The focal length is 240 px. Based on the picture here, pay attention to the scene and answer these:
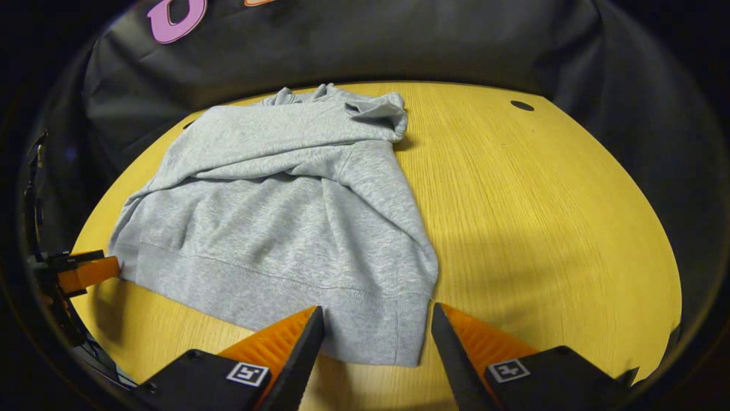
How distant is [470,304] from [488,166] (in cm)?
17.6

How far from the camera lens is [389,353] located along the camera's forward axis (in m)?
0.116

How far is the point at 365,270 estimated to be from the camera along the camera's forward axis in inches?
6.19

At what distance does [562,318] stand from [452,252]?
0.364ft

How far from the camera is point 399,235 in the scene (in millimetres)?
177

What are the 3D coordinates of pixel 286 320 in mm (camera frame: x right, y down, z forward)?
(-45, 73, 116)

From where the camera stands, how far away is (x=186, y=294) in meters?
0.144

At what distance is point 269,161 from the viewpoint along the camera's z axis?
23.6 centimetres

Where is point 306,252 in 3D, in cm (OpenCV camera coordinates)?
(-4.5, 4.0, 17.4)

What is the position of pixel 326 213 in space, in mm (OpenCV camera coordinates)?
(-32, 8, 199)

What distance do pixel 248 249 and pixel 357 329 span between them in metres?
0.110

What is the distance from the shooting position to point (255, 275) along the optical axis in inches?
6.23

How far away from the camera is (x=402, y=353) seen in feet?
0.378

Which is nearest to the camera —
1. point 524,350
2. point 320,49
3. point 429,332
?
point 524,350

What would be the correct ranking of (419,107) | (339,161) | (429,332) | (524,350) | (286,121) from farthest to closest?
(419,107) → (286,121) → (339,161) → (429,332) → (524,350)

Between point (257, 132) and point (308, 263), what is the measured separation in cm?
23.1

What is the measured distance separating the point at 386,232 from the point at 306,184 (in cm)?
9.8

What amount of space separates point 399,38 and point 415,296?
1.876 ft

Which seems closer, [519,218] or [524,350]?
[524,350]

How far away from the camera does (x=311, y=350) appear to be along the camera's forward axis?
100 mm

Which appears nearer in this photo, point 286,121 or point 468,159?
point 468,159

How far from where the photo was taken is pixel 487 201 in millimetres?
201

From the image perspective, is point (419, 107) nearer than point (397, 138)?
No
